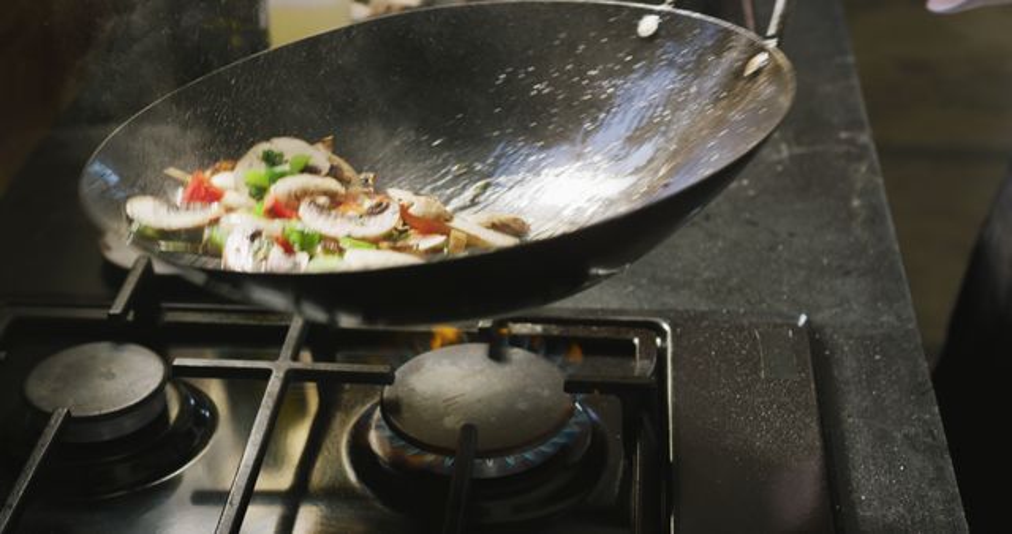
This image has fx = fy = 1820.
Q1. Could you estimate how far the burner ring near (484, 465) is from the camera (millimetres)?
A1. 768mm

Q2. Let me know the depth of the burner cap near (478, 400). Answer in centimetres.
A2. 78.7cm

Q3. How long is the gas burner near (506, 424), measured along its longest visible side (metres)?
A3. 0.108m

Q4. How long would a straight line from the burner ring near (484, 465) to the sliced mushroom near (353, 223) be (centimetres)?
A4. 11.6cm

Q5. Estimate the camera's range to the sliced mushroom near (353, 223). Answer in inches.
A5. 30.5in

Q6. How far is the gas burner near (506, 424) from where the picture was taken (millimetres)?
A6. 776mm

